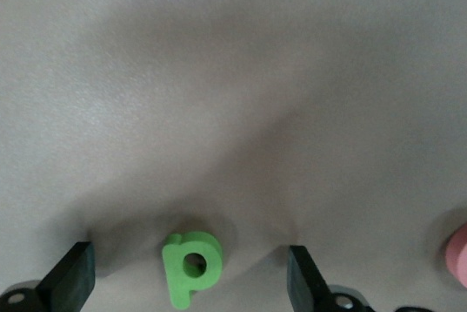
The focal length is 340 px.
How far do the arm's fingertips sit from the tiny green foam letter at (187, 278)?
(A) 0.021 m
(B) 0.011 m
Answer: (A) 0.021 m
